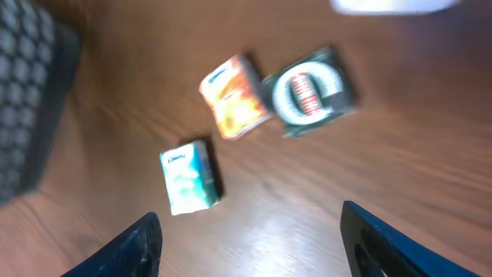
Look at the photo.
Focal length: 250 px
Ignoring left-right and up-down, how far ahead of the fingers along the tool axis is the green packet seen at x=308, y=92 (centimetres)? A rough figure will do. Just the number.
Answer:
15
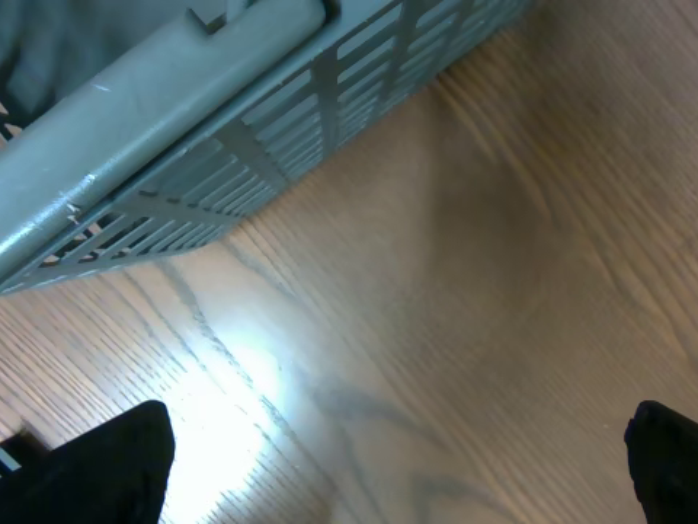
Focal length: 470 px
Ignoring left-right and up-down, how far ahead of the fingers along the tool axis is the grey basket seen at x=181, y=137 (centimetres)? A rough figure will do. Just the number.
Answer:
5
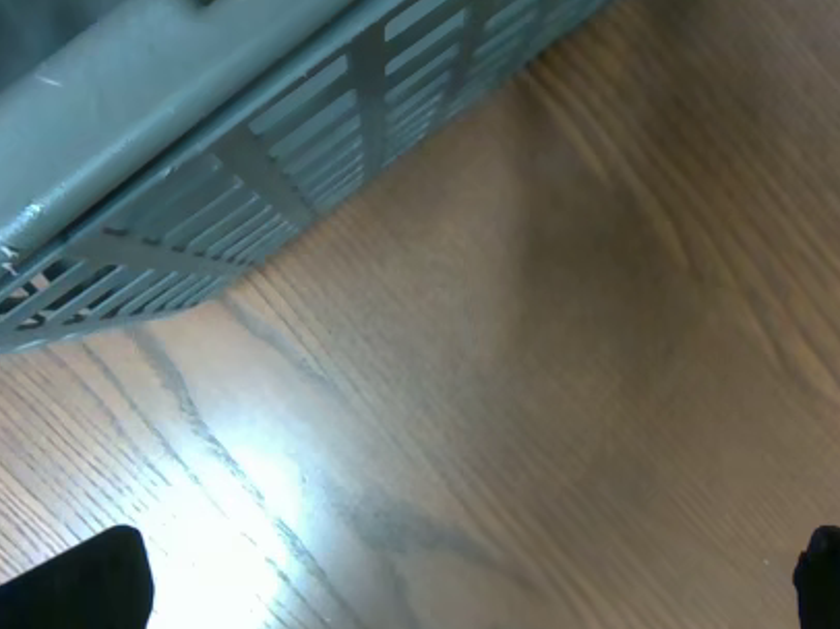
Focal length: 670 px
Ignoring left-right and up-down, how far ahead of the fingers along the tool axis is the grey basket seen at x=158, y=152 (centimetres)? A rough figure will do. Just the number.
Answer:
5
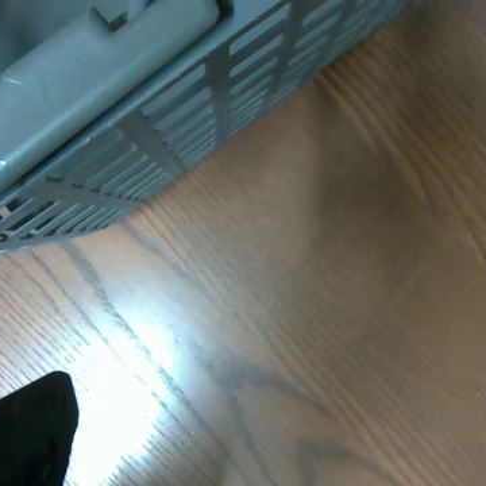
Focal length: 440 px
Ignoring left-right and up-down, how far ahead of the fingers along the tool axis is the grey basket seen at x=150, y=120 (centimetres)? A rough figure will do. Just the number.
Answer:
9
